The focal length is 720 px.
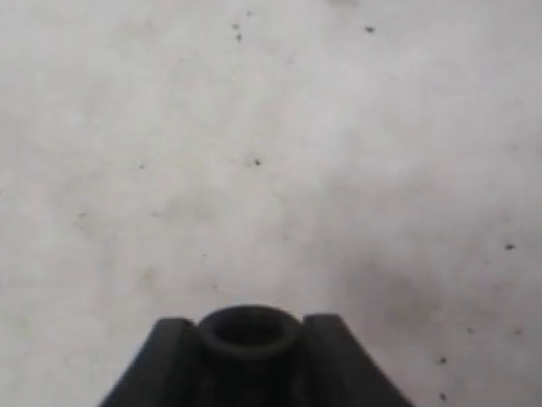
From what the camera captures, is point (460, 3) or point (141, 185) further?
point (141, 185)

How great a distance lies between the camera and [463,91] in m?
0.14

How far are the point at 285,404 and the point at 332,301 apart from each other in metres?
0.05

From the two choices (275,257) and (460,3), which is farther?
(275,257)

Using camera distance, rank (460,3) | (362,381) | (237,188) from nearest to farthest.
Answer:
(362,381)
(460,3)
(237,188)

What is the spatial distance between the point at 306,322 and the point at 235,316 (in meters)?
0.01

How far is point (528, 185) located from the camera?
0.14 meters

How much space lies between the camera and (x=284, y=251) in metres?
0.16

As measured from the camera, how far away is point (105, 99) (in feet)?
0.52

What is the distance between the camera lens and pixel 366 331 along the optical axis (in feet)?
0.52

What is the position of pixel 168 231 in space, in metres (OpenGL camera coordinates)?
(-0.023, -0.006, -0.164)

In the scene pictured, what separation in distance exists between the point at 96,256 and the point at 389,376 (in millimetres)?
72

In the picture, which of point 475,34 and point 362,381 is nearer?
point 362,381

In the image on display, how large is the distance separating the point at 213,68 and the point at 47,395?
94mm

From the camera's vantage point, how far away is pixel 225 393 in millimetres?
110

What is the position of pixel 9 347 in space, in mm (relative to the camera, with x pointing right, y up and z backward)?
(-66, -36, -182)

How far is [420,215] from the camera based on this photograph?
149mm

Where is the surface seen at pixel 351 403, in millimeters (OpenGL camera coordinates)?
(10, -24, -89)

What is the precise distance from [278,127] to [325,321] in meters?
0.05

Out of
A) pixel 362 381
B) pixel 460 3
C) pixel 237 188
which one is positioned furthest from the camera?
pixel 237 188

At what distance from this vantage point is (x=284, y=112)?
0.15 metres

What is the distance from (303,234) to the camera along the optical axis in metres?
0.16

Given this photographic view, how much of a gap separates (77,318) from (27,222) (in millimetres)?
26
